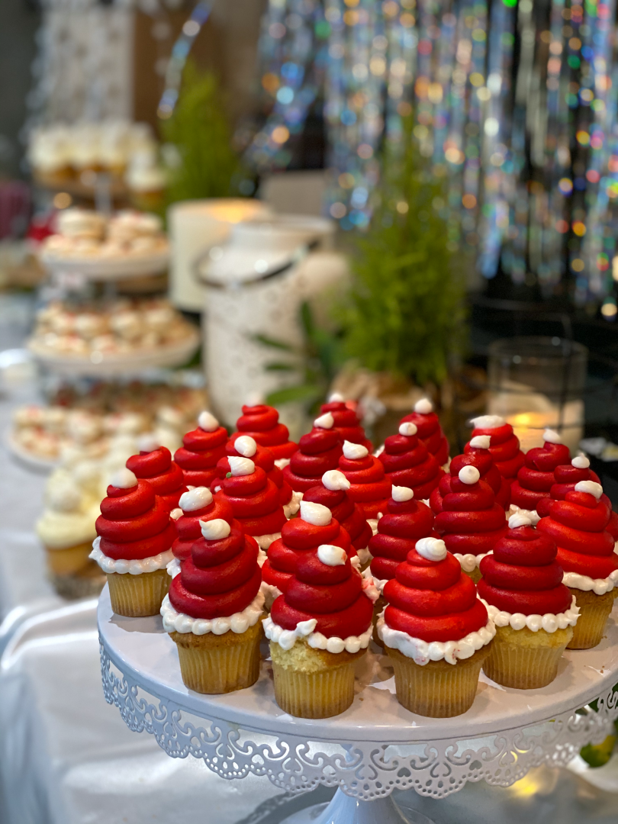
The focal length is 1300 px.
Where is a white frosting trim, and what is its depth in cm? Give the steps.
Location: (434, 647)
Edges: (378, 637), (487, 642)
Apparent span = √((487 - 378)² + (642 - 637)²) = 109 px
Real span ≈ 6.8 cm
Depth = focal length · real span / apparent span = 1300 · 6.8 / 109 = 81.1 cm
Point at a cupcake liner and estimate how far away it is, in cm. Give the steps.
Location: (436, 683)
Edges: (394, 686), (477, 680)
Apparent span = √((477 - 394)² + (686 - 680)²) = 83 px
Real span ≈ 5.2 cm
Depth = focal length · real span / apparent span = 1300 · 5.2 / 83 = 81.4 cm
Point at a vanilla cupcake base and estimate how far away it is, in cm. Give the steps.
Location: (313, 680)
Edges: (273, 671), (353, 689)
Apparent span = √((353 - 273)² + (689 - 671)²) = 82 px
Real span ≈ 5.2 cm
Depth = focal length · real span / apparent span = 1300 · 5.2 / 82 = 82.4 cm
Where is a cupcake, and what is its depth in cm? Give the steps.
Location: (435, 632)
Edges: (426, 538), (442, 716)
Apparent span = √((442 - 426)² + (716 - 538)²) = 179 px
Real span ≈ 11.2 cm
Depth = focal length · real span / apparent span = 1300 · 11.2 / 179 = 81.3 cm
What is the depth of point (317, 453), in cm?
97.6
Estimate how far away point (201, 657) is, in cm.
82.7
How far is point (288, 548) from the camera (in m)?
0.852
